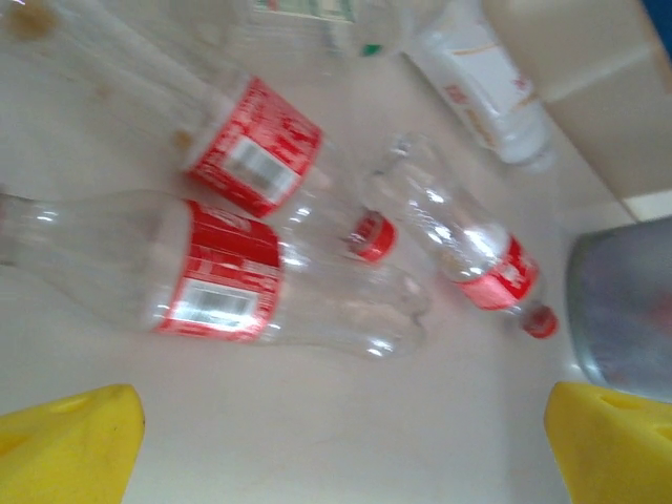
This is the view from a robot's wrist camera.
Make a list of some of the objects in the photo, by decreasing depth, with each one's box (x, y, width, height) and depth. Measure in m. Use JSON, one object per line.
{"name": "gray plastic container", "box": [567, 217, 105, 185], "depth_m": 0.460}
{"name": "white plastic tube", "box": [405, 0, 149, 169], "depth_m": 0.334}
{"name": "clear plastic bottle", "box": [366, 133, 192, 206], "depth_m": 0.285}
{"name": "clear plastic bottle", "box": [174, 0, 273, 57], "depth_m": 0.258}
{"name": "clear plastic bottle", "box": [2, 0, 393, 261], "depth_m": 0.188}
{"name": "clear plastic bottle", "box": [0, 191, 428, 167], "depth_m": 0.166}

